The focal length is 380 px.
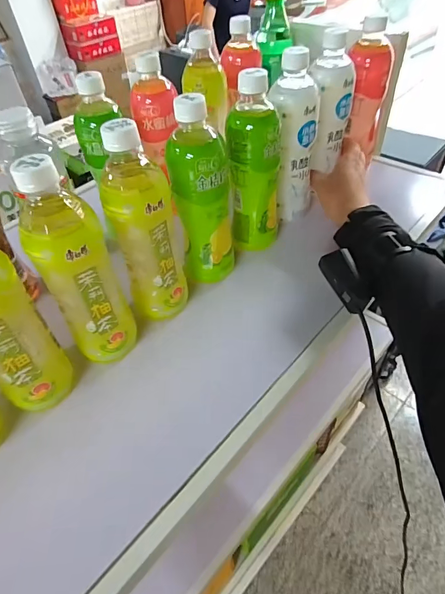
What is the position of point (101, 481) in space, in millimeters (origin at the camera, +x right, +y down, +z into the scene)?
(-146, 221, 467)

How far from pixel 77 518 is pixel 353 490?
125.3 centimetres

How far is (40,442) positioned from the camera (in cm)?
42.4

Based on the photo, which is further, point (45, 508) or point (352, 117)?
point (352, 117)

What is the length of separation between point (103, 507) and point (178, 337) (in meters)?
0.220

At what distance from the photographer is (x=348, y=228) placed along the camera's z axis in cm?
45.3

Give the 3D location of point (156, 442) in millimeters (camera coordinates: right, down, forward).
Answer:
(-87, 190, 505)

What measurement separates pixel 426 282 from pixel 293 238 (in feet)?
0.805

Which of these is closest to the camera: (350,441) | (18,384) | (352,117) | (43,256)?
(43,256)

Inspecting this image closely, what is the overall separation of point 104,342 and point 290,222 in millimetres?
312

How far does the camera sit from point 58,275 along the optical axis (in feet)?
1.006

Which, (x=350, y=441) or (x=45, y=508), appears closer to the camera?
(x=45, y=508)

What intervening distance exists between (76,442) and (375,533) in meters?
1.270

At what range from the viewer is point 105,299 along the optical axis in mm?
351

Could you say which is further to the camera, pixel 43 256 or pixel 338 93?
pixel 338 93

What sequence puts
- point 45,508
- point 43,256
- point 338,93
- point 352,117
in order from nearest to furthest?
point 43,256 < point 45,508 < point 338,93 < point 352,117

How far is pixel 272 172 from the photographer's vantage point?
0.434 m

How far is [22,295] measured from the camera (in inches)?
12.15

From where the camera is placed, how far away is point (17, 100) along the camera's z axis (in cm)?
99.3

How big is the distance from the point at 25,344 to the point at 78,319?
51 mm

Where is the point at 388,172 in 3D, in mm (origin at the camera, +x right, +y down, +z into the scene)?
(272, -205, 616)

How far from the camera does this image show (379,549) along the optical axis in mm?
1301

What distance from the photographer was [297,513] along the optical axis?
1.339 m
